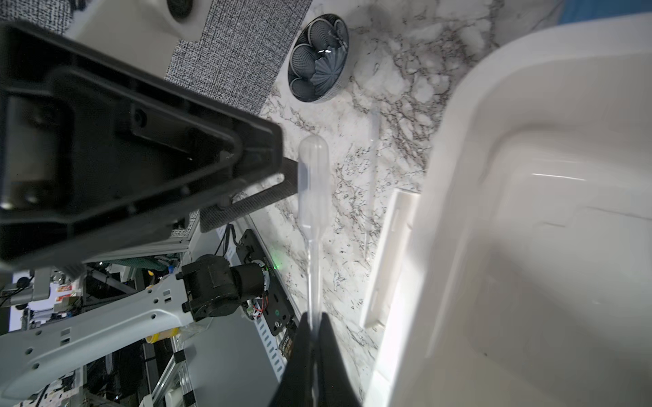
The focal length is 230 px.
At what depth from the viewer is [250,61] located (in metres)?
0.50

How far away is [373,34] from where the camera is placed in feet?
1.10

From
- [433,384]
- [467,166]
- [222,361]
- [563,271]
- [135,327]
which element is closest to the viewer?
[467,166]

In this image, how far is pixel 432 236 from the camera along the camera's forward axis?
11.3 centimetres

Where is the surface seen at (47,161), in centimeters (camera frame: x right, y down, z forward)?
(-8.0, -0.9, 6.7)

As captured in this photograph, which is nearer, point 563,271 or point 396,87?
point 563,271

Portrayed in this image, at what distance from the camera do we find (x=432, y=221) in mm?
113

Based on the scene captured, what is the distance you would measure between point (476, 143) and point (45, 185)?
169 millimetres

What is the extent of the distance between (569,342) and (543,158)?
151 millimetres

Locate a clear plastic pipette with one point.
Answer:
[312, 183]

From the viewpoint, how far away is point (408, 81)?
29.9 centimetres

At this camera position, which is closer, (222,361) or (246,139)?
(246,139)

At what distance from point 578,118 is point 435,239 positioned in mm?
98

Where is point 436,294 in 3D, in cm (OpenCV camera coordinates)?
(7.2, 5.6, 13.7)

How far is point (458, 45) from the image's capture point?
0.861 feet

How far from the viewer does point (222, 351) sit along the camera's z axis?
0.55 metres

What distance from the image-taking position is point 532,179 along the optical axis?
0.22 metres

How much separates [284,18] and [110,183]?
1.745ft
